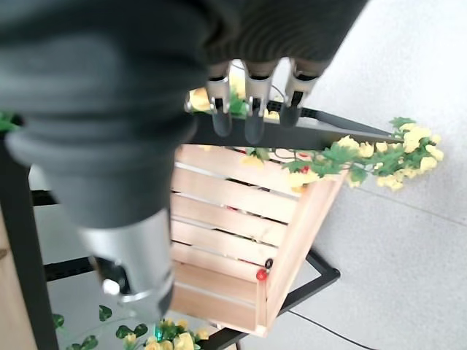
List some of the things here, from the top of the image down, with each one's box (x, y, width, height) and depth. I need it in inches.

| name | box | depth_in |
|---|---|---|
| yellow flower garland | [242, 122, 202, 70] | 18.9 |
| wooden slatted crate | [171, 145, 173, 191] | 20.9 |
| red ball | [256, 269, 12, 12] | 21.3 |

